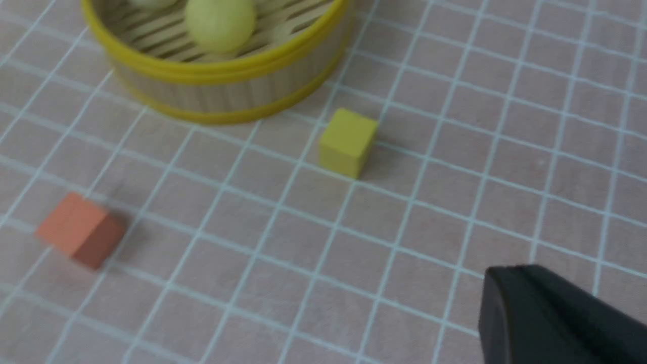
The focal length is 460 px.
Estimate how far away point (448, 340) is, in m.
0.303
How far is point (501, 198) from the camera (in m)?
0.341
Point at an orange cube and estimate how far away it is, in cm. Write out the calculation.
Position in the image: (79, 228)
Edge pixels: (53, 211), (112, 250)
Size in the image = sqrt((112 - 53)^2 + (250 - 211)^2) = 71 px
Real size: about 5.0 cm
Distance from the camera = focal length * real size / size in the image = 460 * 5.0 / 71 = 32.4 cm
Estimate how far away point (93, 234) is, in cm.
33.0
